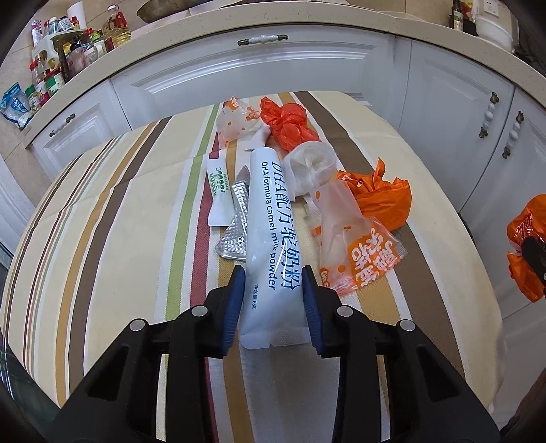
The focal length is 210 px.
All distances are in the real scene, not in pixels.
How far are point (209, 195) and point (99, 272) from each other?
0.460 ft

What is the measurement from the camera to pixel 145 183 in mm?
223

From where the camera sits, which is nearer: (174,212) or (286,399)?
(286,399)

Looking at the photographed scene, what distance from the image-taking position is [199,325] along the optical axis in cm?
6.9

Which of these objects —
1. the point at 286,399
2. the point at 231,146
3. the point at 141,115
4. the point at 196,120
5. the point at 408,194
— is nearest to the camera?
the point at 286,399

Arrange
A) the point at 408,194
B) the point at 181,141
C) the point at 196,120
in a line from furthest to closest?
the point at 196,120 > the point at 181,141 > the point at 408,194

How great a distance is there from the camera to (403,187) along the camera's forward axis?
12.2cm

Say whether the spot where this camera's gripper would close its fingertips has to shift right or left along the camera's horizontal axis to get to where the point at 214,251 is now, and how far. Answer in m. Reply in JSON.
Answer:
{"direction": "left", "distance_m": 0.045}

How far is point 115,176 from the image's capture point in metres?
0.253

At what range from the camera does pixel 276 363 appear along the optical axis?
0.329ft

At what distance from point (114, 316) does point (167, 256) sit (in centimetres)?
7.3

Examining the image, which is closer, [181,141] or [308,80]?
[181,141]

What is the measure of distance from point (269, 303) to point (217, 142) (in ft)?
0.742

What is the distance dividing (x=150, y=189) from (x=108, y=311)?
0.143 m

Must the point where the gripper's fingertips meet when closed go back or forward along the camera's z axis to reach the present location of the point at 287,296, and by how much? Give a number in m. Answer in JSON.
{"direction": "back", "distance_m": 0.029}

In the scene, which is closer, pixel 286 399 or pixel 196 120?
pixel 286 399

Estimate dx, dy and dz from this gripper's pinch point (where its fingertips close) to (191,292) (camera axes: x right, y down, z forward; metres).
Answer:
(-0.058, 0.016, 0.003)

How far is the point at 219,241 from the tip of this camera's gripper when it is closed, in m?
0.053

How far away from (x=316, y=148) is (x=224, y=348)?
0.127 m

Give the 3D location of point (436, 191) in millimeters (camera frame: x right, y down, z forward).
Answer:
(163, -29, 165)

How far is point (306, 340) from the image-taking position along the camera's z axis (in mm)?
98

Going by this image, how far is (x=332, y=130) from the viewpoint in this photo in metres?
0.247

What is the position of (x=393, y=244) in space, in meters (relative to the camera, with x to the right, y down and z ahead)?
(0.078, 0.016, 0.122)

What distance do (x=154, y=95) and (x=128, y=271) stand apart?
47.5 centimetres

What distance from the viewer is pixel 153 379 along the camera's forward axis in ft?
0.163

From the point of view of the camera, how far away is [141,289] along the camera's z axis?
5.40 inches

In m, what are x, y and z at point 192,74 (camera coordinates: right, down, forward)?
(-0.198, -0.355, 0.392)
